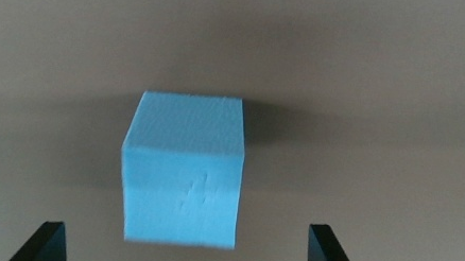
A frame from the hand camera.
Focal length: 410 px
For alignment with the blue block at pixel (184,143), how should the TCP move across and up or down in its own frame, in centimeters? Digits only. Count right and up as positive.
(-0.4, 2.8)
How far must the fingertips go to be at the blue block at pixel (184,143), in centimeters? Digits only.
4.2
